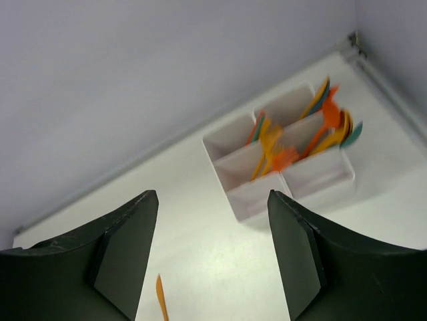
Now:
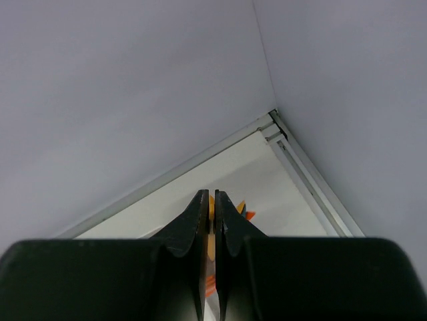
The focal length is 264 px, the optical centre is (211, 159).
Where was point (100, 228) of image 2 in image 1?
[181, 145]
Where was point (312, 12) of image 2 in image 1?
out of view
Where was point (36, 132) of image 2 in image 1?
[146, 33]
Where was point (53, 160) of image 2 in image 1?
[153, 66]
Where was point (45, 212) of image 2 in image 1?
[138, 126]
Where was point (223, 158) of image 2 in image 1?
[300, 79]
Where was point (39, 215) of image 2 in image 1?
[134, 127]
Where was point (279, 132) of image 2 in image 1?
[359, 54]
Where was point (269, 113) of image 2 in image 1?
[348, 37]
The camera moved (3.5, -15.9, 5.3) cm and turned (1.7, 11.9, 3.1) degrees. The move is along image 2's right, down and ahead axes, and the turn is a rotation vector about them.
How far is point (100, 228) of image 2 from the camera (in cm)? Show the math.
Same point in image 1: (181, 145)
Lens distortion: small
Without the rotation = (181, 145) rotated by (-1.7, -11.9, -3.1) degrees = (123, 156)
Shift in y = 156 − 228 = -72 px
Pixels from centre = 156 − 159 = -3 px
Depth = (focal length × move down − pixels from centre × move ahead) ÷ shift = (264 × (-15.9) − (-3) × 5.3) ÷ (-72) = (-4197.6 − (-15.9)) ÷ (-72) = -4181.7 ÷ (-72) = 58.1 cm
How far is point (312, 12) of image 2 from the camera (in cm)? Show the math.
Same point in image 1: out of view, so can't triangulate
Estimated depth ≈ 23.2 cm
